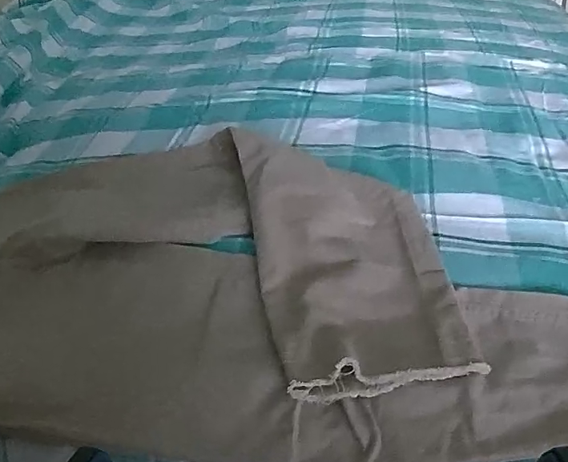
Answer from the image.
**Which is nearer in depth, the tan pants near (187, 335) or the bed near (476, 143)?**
tan pants

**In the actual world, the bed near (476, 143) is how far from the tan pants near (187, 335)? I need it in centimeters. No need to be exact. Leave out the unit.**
45

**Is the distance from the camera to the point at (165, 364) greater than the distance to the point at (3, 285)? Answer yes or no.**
No.

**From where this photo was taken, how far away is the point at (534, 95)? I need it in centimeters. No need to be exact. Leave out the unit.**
72

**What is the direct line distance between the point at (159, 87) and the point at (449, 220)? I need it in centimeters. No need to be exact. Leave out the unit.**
63

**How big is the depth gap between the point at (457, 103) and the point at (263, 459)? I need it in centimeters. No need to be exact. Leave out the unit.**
42

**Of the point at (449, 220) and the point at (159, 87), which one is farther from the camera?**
point at (159, 87)

